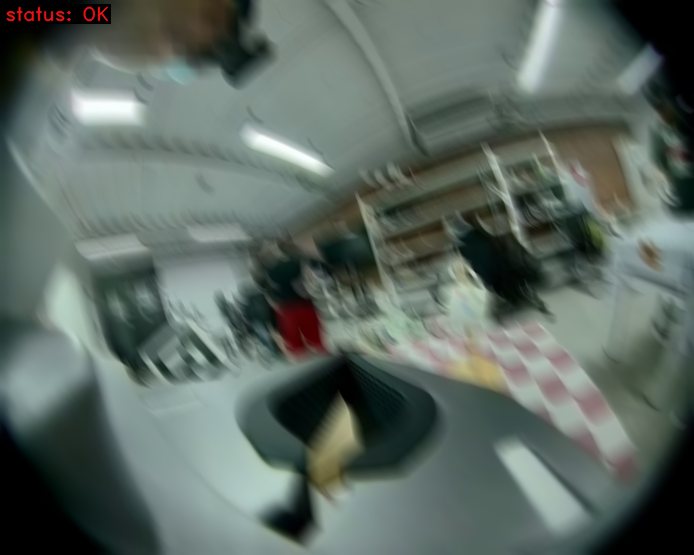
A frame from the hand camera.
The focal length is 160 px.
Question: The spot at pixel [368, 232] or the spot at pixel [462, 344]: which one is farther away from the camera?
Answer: the spot at pixel [368, 232]

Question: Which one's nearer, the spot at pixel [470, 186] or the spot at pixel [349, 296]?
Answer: the spot at pixel [470, 186]

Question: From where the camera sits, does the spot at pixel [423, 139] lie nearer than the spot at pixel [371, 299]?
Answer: yes

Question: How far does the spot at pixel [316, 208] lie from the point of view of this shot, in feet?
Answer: 11.5 feet

